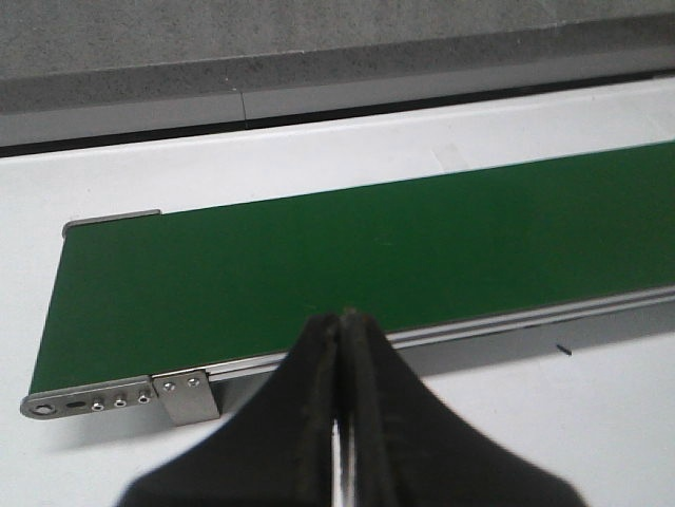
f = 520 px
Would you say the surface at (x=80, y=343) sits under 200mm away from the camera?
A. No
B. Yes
A. No
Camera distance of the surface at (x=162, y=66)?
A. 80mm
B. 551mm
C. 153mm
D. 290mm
B. 551mm
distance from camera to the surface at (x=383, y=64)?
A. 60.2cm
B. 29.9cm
A. 60.2cm
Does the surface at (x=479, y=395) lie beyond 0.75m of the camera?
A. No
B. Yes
A. No
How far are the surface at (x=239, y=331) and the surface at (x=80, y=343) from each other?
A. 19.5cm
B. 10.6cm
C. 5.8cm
B. 10.6cm
